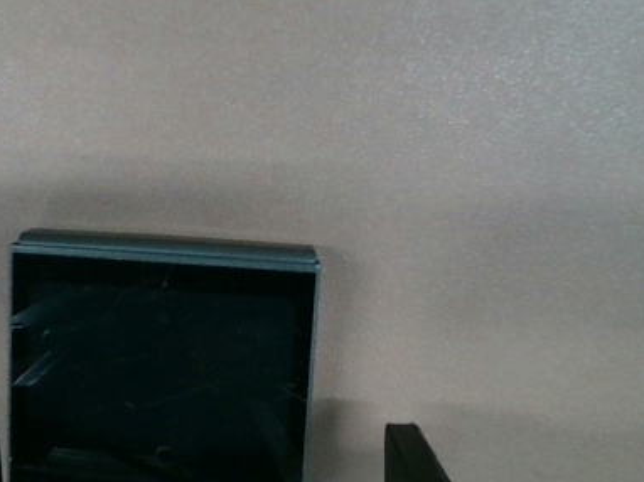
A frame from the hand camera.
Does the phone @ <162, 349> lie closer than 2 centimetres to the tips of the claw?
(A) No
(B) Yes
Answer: A
